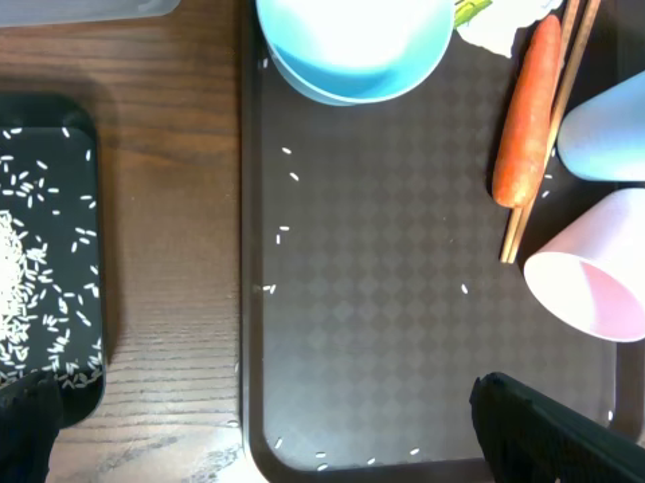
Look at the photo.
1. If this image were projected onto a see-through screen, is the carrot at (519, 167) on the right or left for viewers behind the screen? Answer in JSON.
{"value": "left"}
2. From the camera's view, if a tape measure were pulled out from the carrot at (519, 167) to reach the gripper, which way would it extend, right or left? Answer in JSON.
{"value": "left"}
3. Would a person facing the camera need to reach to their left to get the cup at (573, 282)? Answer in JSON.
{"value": "yes"}
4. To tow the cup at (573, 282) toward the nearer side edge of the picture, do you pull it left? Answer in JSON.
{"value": "no"}
